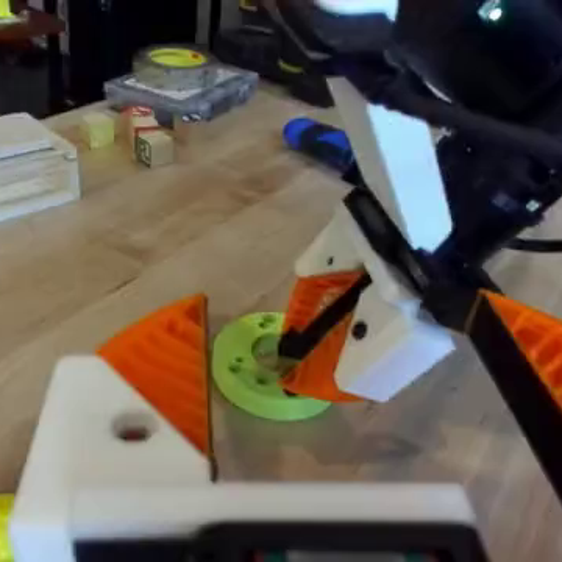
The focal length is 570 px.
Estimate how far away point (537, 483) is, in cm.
34.0
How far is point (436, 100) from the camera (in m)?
0.149
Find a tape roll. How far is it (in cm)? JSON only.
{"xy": [174, 67], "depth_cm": 72.7}
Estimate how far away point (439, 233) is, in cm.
25.4
